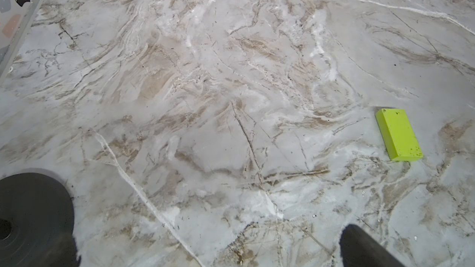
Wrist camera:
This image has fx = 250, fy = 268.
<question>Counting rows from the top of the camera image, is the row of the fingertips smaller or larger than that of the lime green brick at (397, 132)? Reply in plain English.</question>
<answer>The row number is larger for the fingertips.</answer>
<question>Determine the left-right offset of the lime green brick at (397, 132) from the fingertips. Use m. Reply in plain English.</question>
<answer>To line the gripper up with the lime green brick at (397, 132), it needs to move 0.235 meters to the right.</answer>
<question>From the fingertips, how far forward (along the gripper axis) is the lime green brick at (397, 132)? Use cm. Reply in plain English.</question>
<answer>Along where the gripper points, the separation between its tips and the lime green brick at (397, 132) is 19.1 centimeters.</answer>
